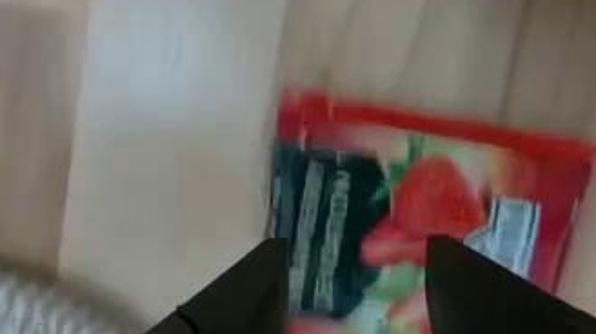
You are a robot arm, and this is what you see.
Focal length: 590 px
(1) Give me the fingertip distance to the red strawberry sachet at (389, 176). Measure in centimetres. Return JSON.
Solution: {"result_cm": 3.4}
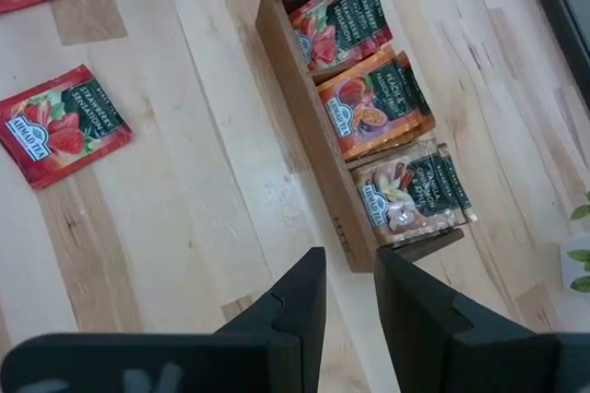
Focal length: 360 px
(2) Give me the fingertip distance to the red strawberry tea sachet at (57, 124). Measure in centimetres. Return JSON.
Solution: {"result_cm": 25.0}
